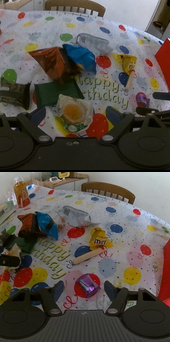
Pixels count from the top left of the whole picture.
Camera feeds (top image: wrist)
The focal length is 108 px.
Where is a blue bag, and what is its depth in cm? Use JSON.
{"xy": [80, 56], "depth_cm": 21.1}
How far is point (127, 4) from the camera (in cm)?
84.8
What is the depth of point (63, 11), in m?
0.454
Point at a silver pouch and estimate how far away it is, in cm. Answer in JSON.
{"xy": [93, 43], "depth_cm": 28.5}
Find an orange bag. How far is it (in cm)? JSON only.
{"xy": [50, 62], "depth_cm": 19.8}
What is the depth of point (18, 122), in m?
0.080
